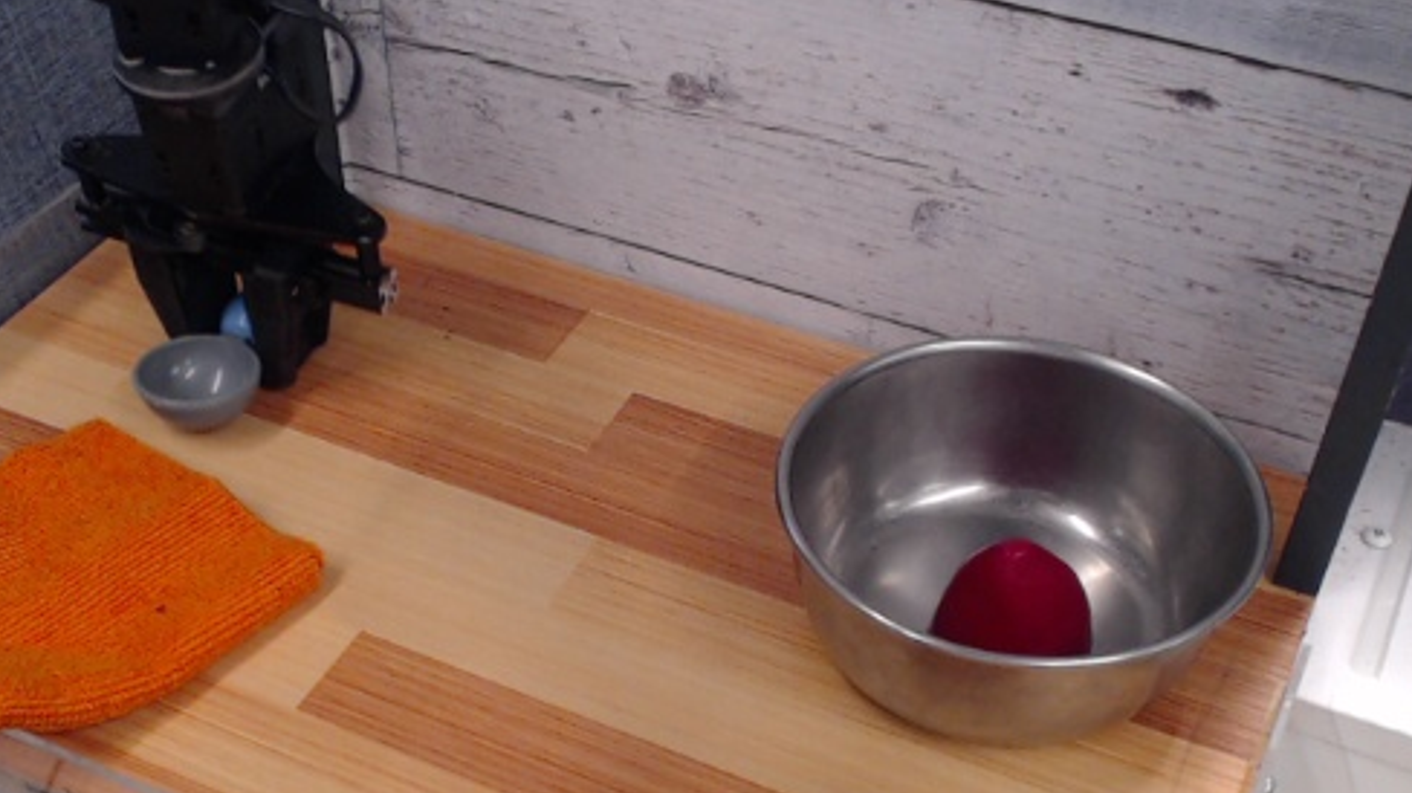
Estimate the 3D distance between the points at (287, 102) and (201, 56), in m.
0.045
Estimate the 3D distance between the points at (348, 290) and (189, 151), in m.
0.058
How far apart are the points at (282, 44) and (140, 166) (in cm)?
5.8
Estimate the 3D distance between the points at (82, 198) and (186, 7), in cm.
10.2
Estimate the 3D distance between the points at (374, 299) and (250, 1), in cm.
9.1
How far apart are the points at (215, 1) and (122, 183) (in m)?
0.079
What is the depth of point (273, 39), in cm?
48.0
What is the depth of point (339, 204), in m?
0.500
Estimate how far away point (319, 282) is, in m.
0.510
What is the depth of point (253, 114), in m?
0.482
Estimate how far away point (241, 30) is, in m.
0.466
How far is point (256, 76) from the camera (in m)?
0.466
